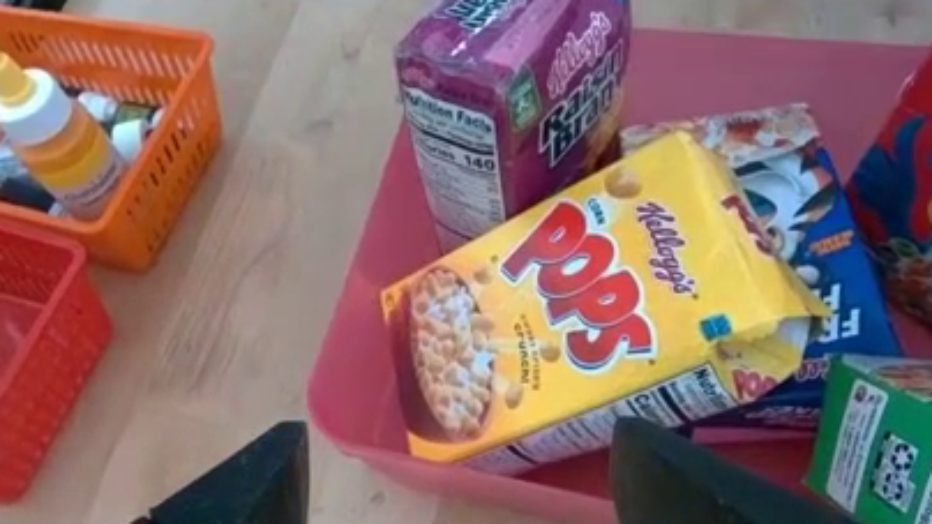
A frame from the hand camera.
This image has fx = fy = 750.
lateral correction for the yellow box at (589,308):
Right.
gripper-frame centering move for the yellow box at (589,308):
5.1 cm to the right / 2.0 cm down.
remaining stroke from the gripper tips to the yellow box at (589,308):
11.8 cm.
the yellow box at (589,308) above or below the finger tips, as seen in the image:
Above.
